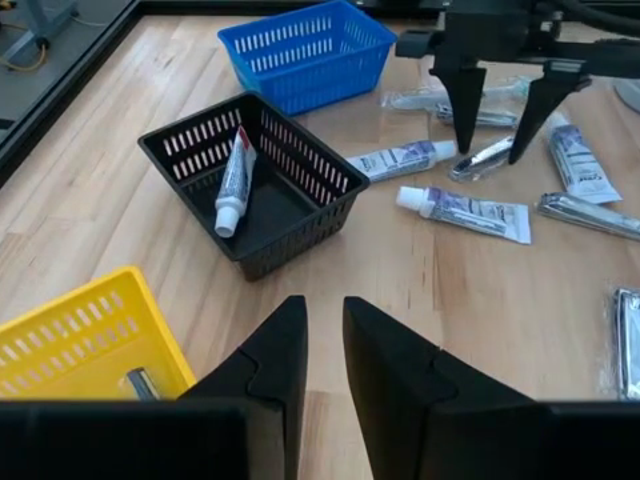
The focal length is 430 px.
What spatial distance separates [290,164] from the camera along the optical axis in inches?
14.28

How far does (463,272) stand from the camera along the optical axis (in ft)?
1.041

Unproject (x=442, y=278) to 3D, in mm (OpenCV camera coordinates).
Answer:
(86, 27, 314)

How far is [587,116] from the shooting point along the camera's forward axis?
44.0 centimetres

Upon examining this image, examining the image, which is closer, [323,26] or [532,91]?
[532,91]

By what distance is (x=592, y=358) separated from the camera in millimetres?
277

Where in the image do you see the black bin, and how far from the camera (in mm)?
[255,187], 371 mm

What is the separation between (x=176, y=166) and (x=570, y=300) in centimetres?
31.5

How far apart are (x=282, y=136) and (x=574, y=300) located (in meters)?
0.244

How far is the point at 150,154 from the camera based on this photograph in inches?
12.59

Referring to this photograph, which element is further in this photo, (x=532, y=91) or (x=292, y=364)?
(x=532, y=91)

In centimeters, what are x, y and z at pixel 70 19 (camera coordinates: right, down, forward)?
(-162.8, -143.8, 268.0)

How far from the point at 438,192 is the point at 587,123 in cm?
20.1

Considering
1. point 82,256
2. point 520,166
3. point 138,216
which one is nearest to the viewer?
point 82,256

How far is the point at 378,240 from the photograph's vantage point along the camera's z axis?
13.23 inches

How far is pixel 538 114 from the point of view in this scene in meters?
0.342

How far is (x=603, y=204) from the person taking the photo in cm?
36.2

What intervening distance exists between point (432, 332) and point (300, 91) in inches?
10.32
